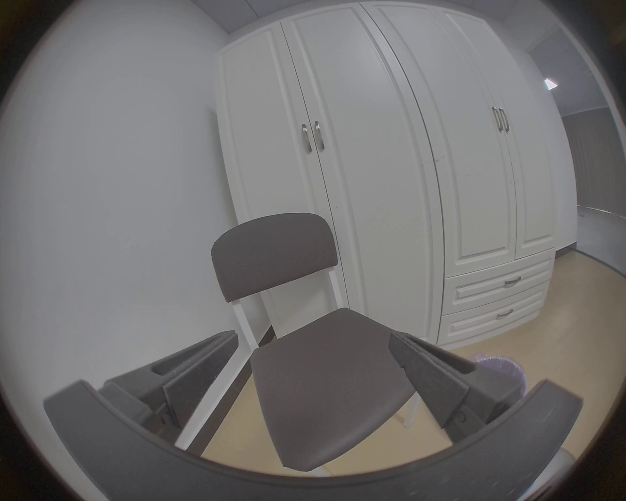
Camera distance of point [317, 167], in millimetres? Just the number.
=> 560
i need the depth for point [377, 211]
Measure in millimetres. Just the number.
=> 557
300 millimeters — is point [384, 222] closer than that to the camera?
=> no
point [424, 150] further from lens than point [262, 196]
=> no
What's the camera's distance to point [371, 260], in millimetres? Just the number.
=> 608
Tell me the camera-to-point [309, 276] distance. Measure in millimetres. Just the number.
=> 675
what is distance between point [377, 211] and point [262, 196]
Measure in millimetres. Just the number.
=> 435
